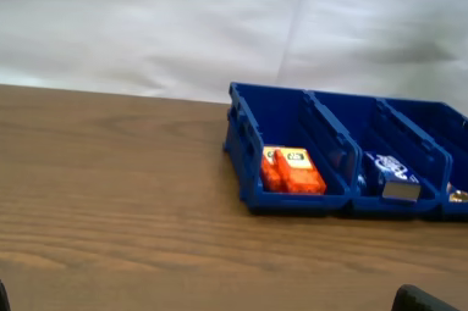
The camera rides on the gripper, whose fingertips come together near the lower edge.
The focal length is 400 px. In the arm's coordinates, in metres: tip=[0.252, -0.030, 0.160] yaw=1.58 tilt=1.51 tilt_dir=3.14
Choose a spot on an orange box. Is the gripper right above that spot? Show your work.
Orange box: pixel (302, 179)
Going straight down, the gripper lands: below the image
Error right in the image ≈ 0.109 m
Error up in the image ≈ 0.265 m
Image right, in the arm's axes = (cos(yaw), sin(yaw)) = (cos(1.58), sin(1.58)) = (-0.009, 1.000)
Image up, in the arm's axes = (-sin(yaw), cos(yaw)) = (-1.000, -0.009)
Move = error right × image right + error up × image up = 0.109 × (-0.009, 1.000) + 0.265 × (-1.000, -0.009) = (-0.266, 0.107) m
Goal = tip + move = (0.252, -0.030) + (-0.266, 0.107) = (-0.014, 0.077) m
Distance to move = √((-0.266)² + 0.107²) = 0.287 m
Lined up (within 0.02 m)? 0.287 ≥ 0.02, so no
